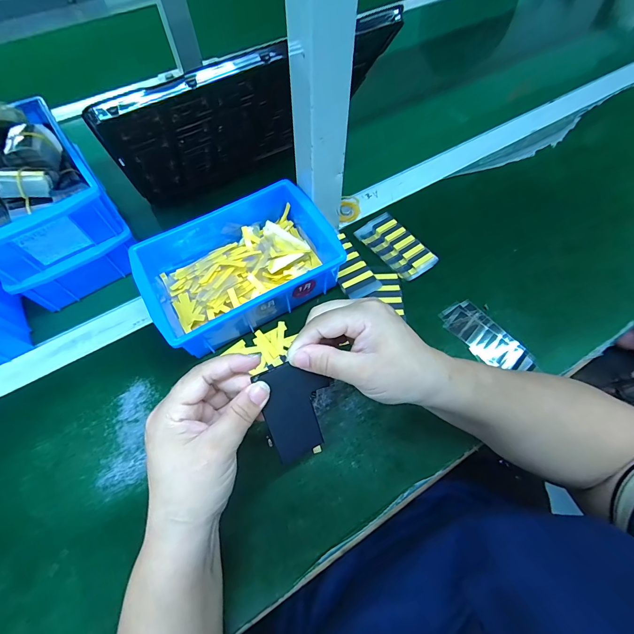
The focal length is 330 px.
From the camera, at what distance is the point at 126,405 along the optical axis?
34.0cm

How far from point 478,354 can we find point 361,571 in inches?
9.36

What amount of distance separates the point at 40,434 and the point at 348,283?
1.186ft

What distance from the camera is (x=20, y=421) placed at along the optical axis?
0.333m

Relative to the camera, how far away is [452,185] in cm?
47.5

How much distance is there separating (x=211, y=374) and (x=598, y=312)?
44.7 centimetres

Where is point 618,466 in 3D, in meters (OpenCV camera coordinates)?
(0.229, 0.113, 0.251)

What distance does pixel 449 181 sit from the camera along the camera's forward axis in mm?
479

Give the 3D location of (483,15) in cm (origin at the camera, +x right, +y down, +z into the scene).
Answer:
(66.2, -120.1, 131.3)

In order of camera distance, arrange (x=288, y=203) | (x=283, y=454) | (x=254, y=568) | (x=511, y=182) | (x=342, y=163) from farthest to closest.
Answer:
(x=511, y=182) > (x=288, y=203) > (x=342, y=163) > (x=254, y=568) > (x=283, y=454)

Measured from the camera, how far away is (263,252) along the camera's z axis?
0.394 m

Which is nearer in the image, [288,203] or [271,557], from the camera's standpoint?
[271,557]

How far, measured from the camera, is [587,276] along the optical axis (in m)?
0.410

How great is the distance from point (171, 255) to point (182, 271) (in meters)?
0.026

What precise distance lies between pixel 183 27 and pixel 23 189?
442 mm

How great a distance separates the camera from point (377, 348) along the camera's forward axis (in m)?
0.217

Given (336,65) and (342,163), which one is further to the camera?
(342,163)

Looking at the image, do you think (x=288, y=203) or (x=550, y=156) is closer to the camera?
(x=288, y=203)

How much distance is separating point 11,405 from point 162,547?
269mm

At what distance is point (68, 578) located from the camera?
0.893ft

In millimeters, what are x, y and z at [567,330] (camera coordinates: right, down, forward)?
(283, 15, 374)

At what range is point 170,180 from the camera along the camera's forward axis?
1.481 ft

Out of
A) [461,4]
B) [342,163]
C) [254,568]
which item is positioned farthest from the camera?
[461,4]
